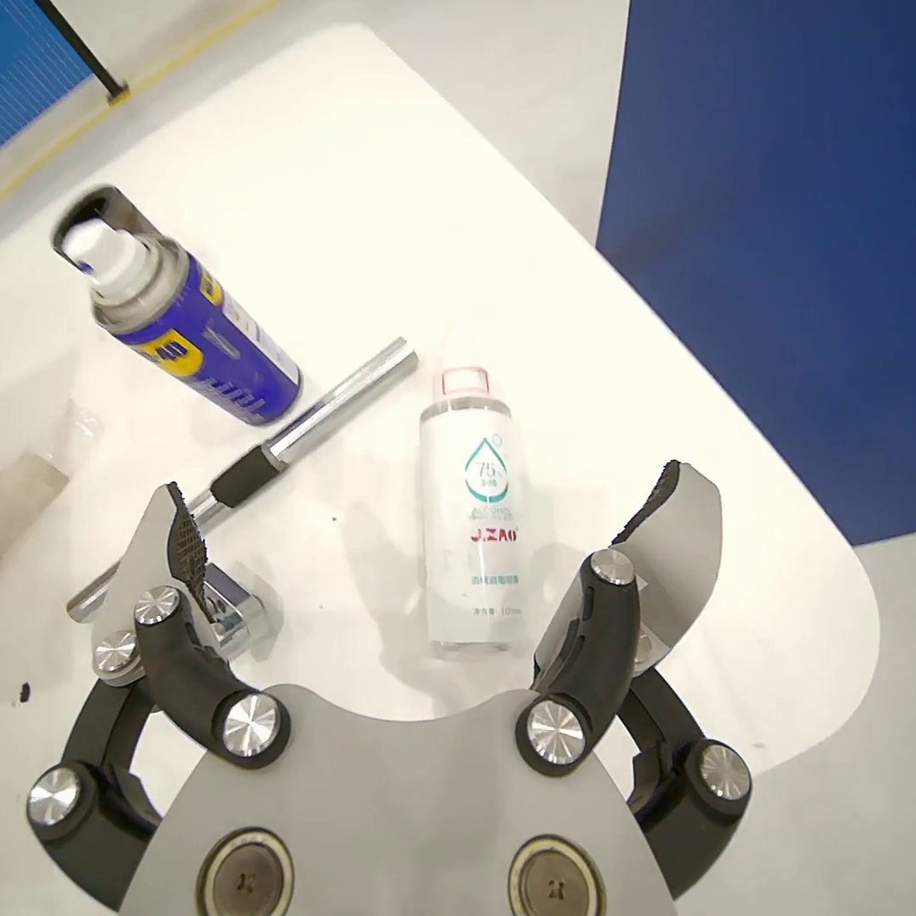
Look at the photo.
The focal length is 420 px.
Input: What width must the gripper clear to close on the bottle near (467, 437) in m? Digits only.
Output: 0.042
Input: For the log: distance between the bottle near (467, 437) and the blue spray can near (154, 297) in m? Digits only.
Output: 0.129
Input: Quick check: width of the blue spray can in m? Digits only.
Output: 0.041
Input: How far does the camera sit from the bottle near (467, 437) in m? Digits only.
Output: 0.176
Input: what length is the bottle near (467, 437)
Measure in m. Digits only.
Output: 0.143
